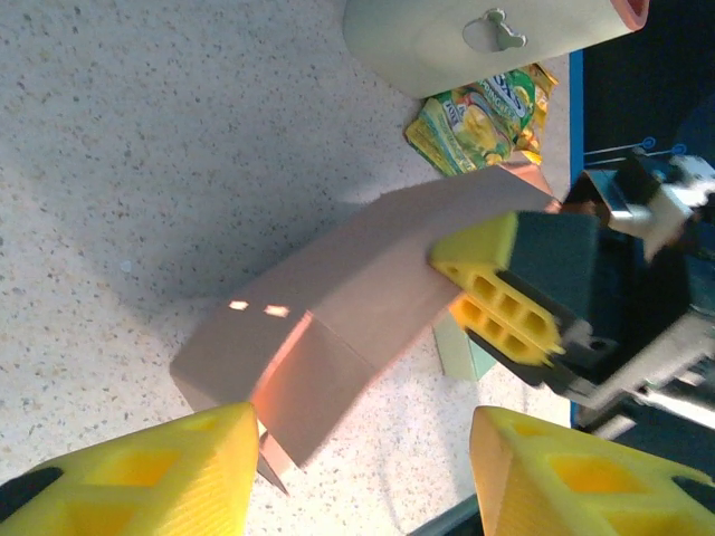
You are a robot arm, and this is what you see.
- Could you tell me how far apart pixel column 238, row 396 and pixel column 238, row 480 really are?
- 8.6 centimeters
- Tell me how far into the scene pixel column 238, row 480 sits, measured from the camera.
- 8.1 centimeters
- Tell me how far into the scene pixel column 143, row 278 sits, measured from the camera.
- 28.0 centimeters
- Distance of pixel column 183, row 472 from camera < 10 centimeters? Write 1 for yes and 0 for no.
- 1
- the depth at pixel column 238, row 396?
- 16.4 centimeters
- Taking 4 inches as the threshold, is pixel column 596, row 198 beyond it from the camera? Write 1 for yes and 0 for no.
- 1
